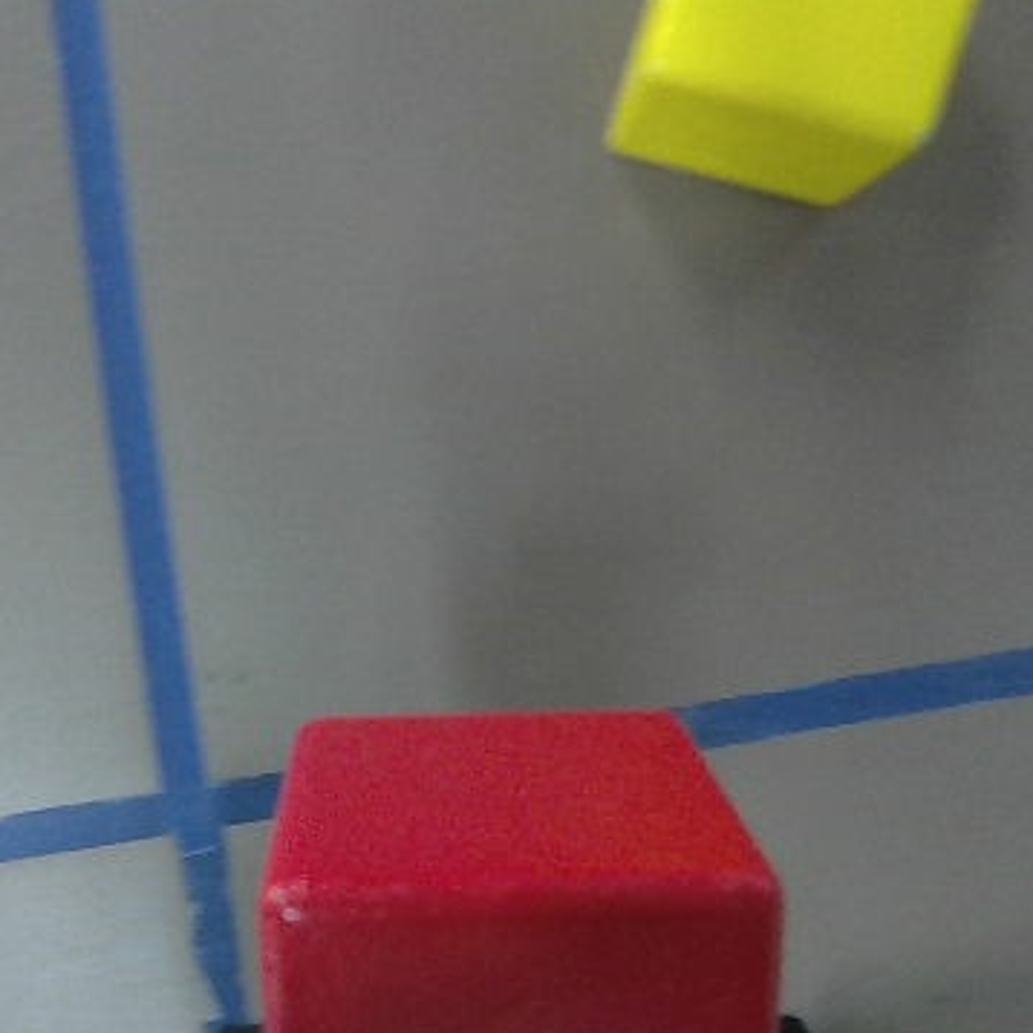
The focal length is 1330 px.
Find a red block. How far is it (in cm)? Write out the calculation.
Location: (523, 904)
Edges: (266, 1007), (774, 1007)
Span in the image = 774 - 266 = 508 px
Real span ≈ 4.9 cm
Distance = focal length · real span / span in the image = 1330 · 4.9 / 508 = 12.8 cm
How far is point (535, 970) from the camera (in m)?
0.13
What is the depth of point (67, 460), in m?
0.27
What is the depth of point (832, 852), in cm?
28.0
